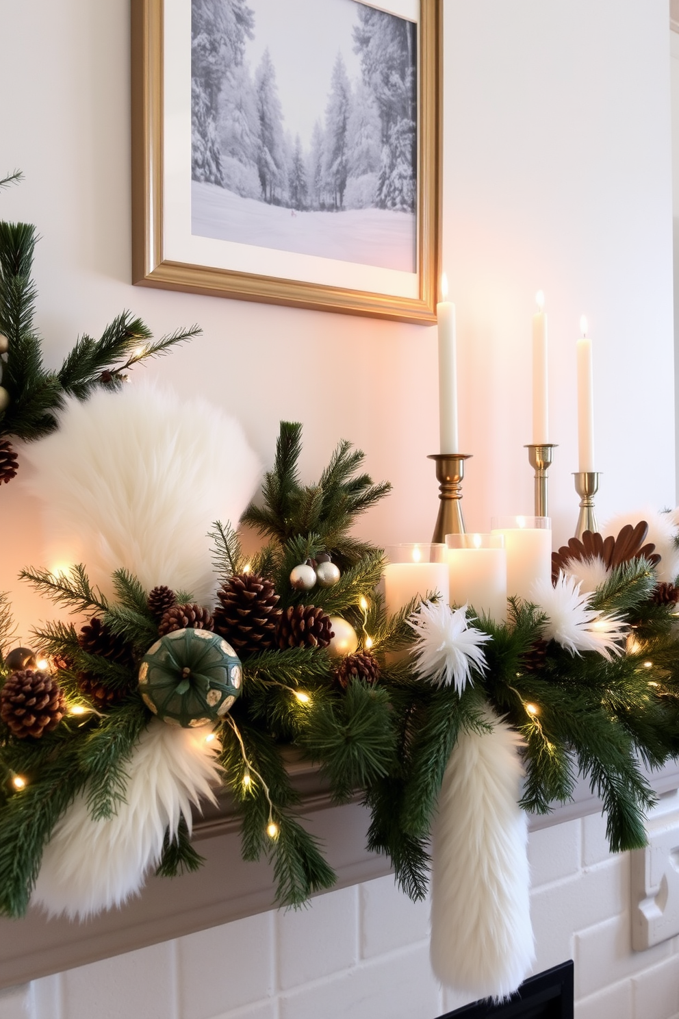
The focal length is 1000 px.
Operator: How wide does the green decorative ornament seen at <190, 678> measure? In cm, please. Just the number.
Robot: 9.4
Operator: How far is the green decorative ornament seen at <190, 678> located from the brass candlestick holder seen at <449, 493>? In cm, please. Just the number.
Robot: 48.2
